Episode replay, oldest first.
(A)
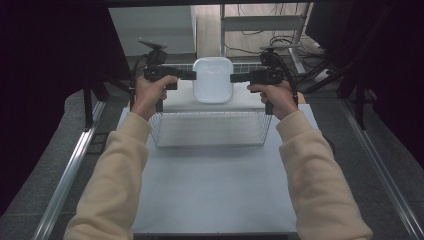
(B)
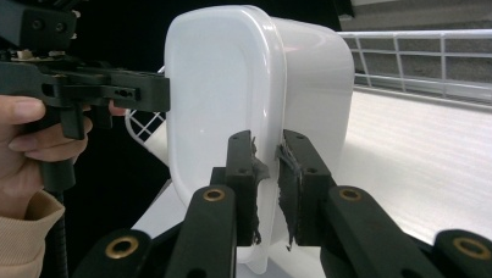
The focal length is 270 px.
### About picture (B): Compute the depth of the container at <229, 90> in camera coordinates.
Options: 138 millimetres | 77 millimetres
138 millimetres

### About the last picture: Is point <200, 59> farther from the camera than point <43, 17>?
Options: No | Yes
No

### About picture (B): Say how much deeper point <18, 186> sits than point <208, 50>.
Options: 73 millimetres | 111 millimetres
73 millimetres

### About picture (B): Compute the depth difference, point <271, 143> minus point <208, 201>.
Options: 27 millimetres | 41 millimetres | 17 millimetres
41 millimetres

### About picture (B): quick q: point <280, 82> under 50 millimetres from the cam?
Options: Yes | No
No

